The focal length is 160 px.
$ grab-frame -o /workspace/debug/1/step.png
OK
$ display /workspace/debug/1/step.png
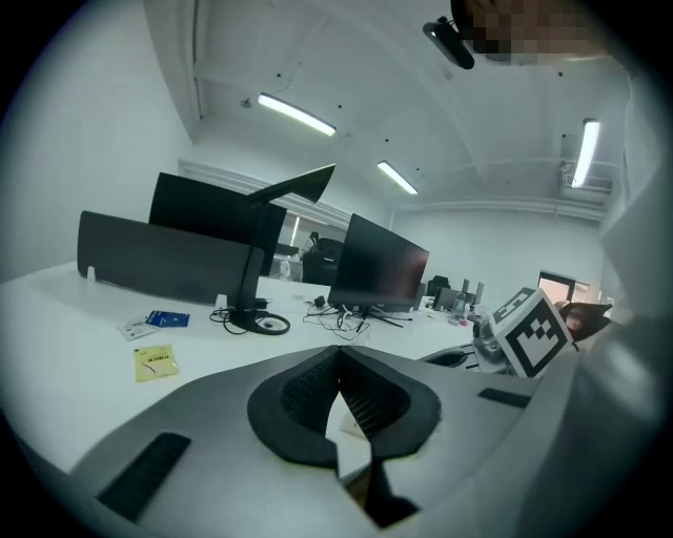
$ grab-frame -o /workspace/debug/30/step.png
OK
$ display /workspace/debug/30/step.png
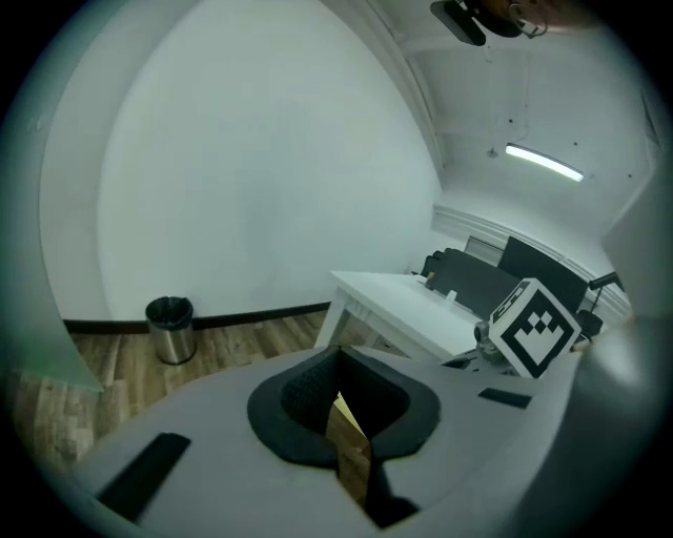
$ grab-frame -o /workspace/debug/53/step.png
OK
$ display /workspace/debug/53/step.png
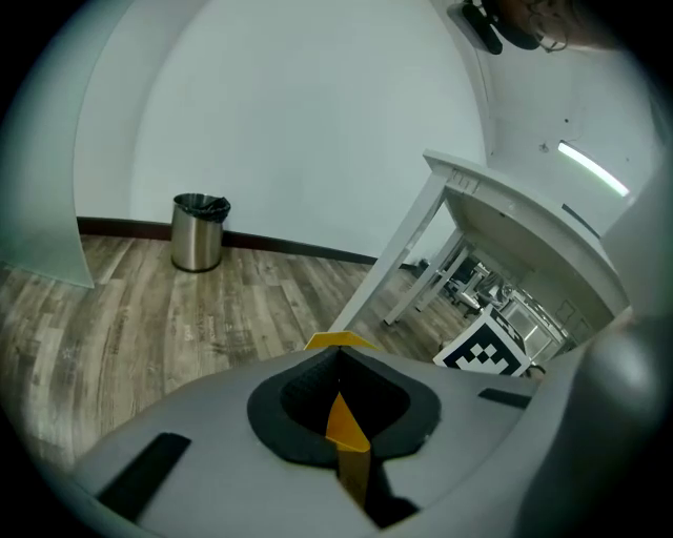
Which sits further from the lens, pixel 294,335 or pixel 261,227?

Pixel 261,227.

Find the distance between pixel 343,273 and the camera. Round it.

About 1.3m.

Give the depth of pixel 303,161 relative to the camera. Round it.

About 0.8m.

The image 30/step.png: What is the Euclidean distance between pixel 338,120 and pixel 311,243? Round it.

About 1.0m.

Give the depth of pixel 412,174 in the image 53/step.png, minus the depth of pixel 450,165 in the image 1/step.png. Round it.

-1.3m.

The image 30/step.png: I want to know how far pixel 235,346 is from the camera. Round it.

About 0.8m.

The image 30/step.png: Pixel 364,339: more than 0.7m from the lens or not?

Yep.

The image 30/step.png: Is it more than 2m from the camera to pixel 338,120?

Nope.

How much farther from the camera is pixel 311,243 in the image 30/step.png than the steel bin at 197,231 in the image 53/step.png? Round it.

0.7m.

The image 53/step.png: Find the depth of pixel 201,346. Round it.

About 0.4m.

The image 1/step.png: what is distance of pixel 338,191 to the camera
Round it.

About 3.7m.

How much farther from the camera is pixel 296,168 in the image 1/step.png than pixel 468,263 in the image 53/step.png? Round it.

0.9m.

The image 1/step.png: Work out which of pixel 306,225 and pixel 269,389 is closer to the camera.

Pixel 269,389.

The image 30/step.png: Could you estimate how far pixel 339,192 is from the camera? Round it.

About 1.2m.

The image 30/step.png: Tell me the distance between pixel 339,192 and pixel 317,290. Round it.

About 0.9m.

